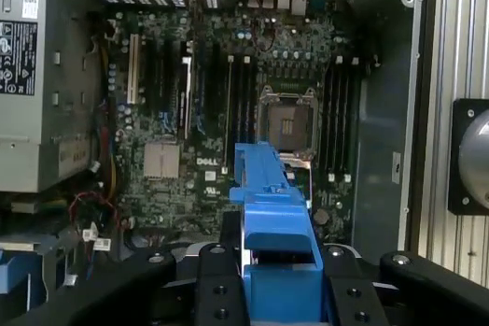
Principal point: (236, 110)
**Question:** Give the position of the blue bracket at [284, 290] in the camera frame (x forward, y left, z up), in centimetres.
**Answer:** 9.4, -1.2, -4.7

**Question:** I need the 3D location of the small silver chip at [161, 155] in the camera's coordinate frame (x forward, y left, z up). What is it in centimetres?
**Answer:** 46.2, 9.5, -5.7

